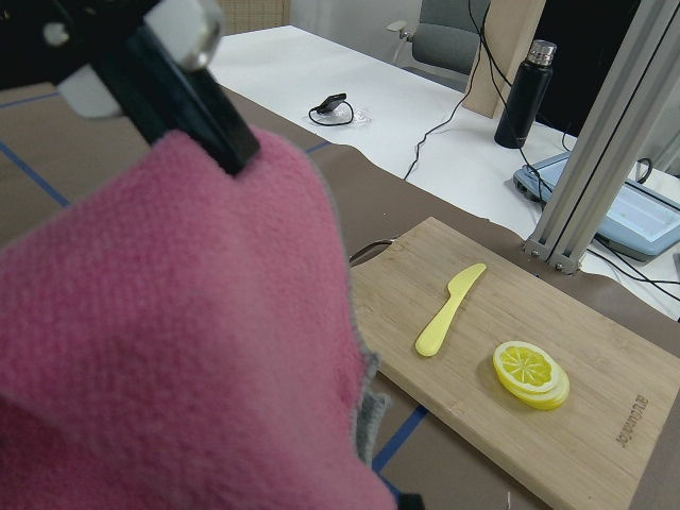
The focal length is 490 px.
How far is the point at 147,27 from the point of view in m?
0.147

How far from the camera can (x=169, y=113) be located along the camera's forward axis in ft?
0.492

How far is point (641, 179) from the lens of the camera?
101.8 centimetres

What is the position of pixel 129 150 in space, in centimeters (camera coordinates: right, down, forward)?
(-31.5, -15.3, 72.9)

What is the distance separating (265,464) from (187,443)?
1.9 cm

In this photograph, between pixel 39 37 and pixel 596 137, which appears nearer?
pixel 39 37

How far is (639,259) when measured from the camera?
0.842 meters

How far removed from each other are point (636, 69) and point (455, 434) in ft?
1.278

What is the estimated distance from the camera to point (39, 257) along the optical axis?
0.118 metres

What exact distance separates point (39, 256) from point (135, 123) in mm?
57

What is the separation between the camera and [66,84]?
0.160 metres

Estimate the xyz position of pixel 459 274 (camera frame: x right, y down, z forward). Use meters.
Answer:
(0.136, 0.024, 0.567)

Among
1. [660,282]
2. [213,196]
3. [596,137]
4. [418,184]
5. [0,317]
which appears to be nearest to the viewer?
[0,317]

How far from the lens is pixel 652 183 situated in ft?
3.547

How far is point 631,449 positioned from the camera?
42.1 cm

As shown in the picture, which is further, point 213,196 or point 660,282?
point 660,282

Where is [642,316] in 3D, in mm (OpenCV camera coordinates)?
(352, 73, 574)

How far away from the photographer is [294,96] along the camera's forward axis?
1.214 meters

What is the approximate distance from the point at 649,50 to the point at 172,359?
1.737ft

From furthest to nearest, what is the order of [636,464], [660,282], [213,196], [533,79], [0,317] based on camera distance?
[533,79] → [660,282] → [636,464] → [213,196] → [0,317]

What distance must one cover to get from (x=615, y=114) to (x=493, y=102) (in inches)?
30.20

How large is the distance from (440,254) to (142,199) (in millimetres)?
501

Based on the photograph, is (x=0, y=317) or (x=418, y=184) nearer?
(x=0, y=317)
